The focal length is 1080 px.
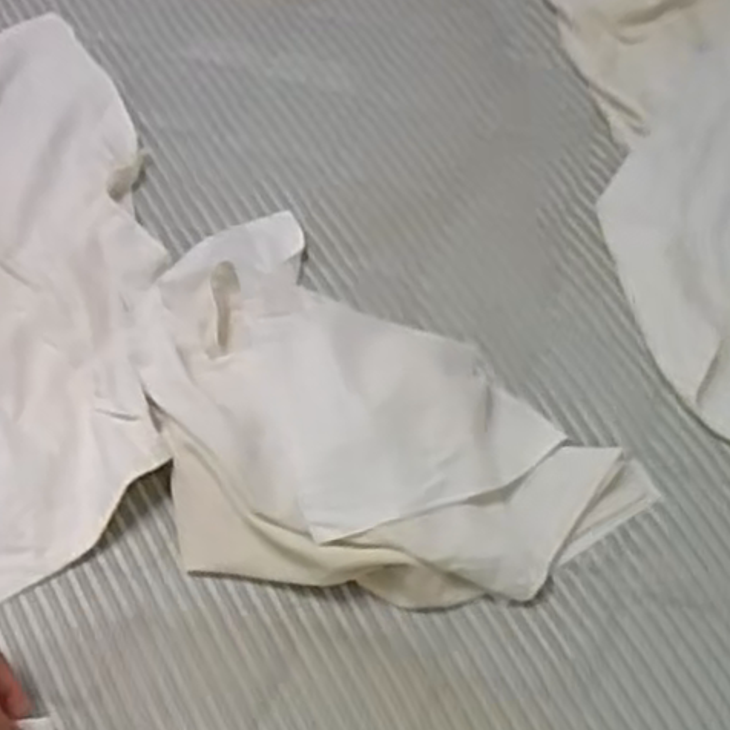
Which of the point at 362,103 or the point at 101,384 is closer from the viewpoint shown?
the point at 101,384

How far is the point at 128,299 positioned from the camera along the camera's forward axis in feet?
2.762

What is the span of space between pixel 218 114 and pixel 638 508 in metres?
0.504

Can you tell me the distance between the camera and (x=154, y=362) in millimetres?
803

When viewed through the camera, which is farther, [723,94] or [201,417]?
[723,94]

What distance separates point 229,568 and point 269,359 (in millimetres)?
150

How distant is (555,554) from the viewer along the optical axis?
0.768 meters

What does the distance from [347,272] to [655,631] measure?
1.208 ft

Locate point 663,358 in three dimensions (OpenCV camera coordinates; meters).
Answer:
(0.236, -0.005, 0.857)

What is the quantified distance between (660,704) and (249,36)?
688 millimetres

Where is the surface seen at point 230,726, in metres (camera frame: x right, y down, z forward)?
(-0.090, 0.243, 0.713)

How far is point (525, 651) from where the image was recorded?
744mm

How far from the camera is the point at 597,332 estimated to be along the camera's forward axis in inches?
34.37

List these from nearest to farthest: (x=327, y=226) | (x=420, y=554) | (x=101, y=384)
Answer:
(x=420, y=554)
(x=101, y=384)
(x=327, y=226)

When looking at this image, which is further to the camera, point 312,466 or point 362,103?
point 362,103

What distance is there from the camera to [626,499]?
0.793 metres

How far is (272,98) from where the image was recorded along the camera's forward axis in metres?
0.992

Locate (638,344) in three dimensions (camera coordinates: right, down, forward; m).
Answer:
(0.218, -0.016, 0.863)

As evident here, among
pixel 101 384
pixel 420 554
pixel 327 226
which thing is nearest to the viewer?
pixel 420 554

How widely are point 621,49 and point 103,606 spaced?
0.696 meters

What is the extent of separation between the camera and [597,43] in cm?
104.3

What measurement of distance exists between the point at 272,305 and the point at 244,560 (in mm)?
183

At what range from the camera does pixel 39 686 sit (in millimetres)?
708
